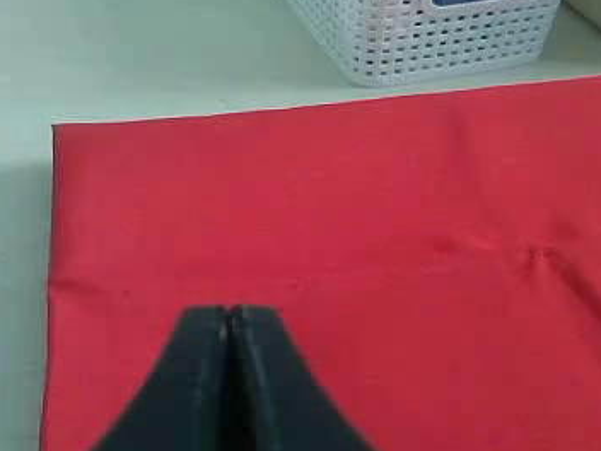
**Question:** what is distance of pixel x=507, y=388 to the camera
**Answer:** Pixel x=507, y=388 sits about 33 centimeters away.

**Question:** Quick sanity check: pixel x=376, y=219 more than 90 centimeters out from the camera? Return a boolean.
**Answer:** False

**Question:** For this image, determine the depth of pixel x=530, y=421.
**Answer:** About 32 centimeters from the camera.

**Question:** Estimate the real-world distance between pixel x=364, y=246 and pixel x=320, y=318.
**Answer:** roughly 5 centimeters

